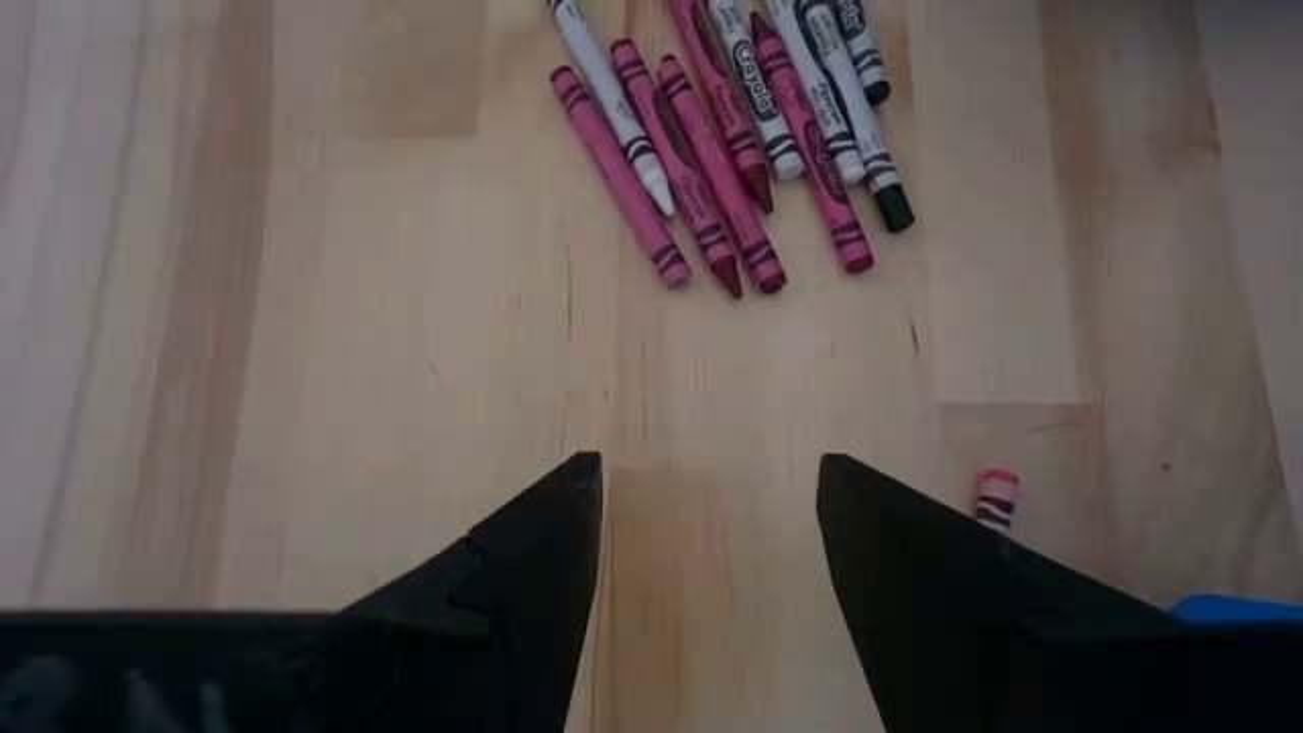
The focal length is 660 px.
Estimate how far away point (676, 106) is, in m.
0.202
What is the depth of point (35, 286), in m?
0.202
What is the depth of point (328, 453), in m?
0.189
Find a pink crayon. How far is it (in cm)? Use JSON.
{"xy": [640, 212], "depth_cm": 19.5}
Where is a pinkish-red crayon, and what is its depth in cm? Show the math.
Location: (762, 263)
Edges: (662, 63), (776, 291)
Apparent size = sqrt((776 - 662)**2 + (291 - 63)**2) = 255 px
Real size ~ 8.0 cm
Depth = focal length * real size / apparent size = 660 * 8.0 / 255 = 20.7 cm
